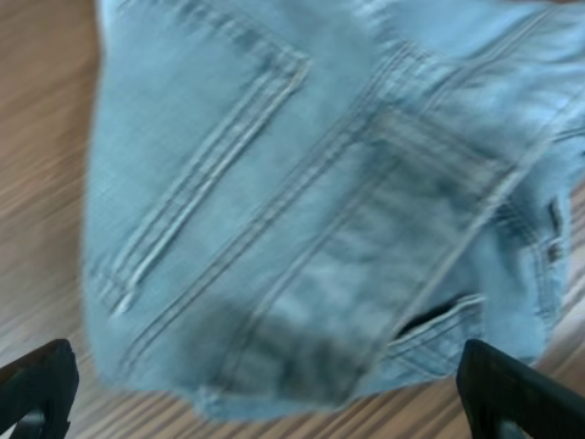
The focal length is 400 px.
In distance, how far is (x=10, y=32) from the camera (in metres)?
0.244

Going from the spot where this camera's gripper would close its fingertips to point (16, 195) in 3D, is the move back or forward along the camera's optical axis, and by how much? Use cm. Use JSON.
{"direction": "forward", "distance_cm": 12.7}

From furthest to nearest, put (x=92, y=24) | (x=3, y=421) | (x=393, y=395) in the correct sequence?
(x=92, y=24), (x=393, y=395), (x=3, y=421)

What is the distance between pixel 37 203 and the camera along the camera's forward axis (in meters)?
0.223

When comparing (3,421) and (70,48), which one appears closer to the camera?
(3,421)

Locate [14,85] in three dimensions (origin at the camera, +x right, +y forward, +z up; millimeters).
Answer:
(-174, 236, 84)

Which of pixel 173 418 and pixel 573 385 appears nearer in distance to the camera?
pixel 173 418

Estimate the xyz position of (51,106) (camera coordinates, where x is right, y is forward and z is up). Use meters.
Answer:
(-0.150, 0.237, 0.070)

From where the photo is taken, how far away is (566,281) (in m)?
0.264

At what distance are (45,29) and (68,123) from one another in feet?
0.229

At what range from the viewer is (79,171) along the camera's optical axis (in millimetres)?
231

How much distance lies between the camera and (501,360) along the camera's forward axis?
0.083 meters

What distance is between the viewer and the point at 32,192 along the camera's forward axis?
0.224 m

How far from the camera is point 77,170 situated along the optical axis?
23.1 cm

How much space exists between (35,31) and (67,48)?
0.079 ft

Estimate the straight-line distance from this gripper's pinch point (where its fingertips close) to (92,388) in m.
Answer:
0.161

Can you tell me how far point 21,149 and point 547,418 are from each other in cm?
27.2

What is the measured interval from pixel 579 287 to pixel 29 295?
1.109ft

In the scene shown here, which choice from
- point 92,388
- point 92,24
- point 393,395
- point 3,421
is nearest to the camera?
point 3,421

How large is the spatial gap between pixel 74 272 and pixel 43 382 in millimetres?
157

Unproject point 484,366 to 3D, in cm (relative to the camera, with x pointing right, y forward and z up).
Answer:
(4.1, 8.7, -3.2)

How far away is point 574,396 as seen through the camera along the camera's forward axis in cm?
6.9

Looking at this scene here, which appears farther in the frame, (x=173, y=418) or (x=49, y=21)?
(x=49, y=21)

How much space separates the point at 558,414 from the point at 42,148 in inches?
10.46

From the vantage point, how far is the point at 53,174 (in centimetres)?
22.8

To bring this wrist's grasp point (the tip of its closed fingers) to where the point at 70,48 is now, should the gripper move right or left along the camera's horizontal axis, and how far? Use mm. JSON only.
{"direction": "left", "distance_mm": 138}

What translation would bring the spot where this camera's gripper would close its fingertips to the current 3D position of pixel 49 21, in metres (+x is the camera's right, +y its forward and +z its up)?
(-0.154, 0.155, 0.165)
